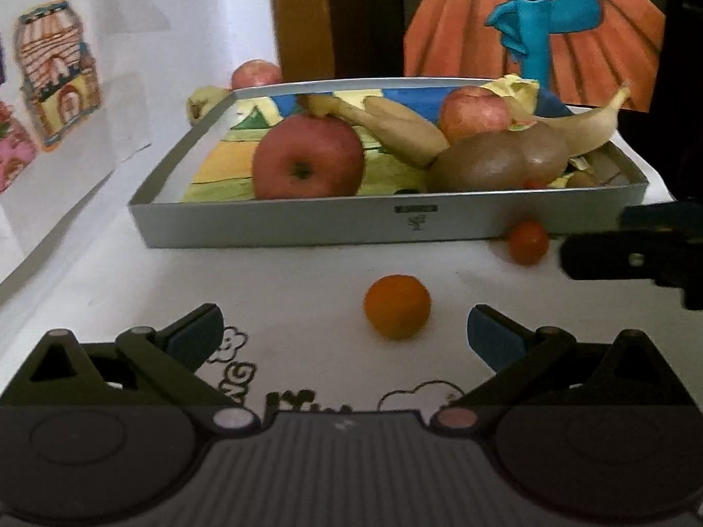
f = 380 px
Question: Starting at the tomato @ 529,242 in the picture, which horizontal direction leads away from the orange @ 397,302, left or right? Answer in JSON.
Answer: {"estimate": "right"}

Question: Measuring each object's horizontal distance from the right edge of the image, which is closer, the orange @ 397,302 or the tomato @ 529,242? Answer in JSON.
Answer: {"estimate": "the tomato"}

